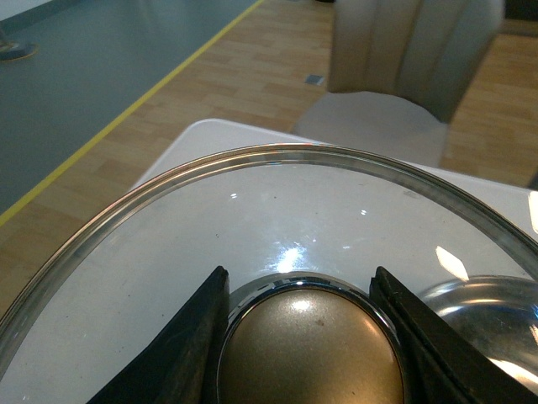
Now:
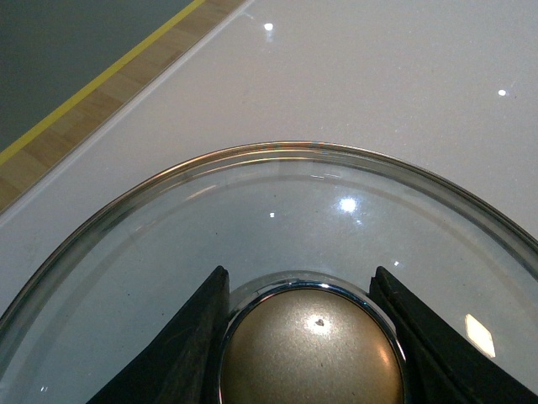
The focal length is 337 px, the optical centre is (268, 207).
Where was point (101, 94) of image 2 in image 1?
[36, 205]
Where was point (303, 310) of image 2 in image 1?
moved
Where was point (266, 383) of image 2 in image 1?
moved
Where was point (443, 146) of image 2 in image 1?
hidden
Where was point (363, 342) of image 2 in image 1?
moved
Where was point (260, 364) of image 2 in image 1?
moved
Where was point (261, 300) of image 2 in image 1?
moved
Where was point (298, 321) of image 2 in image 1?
moved
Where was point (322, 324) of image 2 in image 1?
moved
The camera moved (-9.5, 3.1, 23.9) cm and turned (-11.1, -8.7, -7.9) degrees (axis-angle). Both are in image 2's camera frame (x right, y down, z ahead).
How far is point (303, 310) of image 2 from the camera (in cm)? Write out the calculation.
Same point in image 1: it moved, so can't triangulate
Depth by eye ≈ 8.0 cm
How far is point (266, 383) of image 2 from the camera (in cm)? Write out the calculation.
Same point in image 1: it moved, so can't triangulate
Depth by eye ≈ 7.1 cm
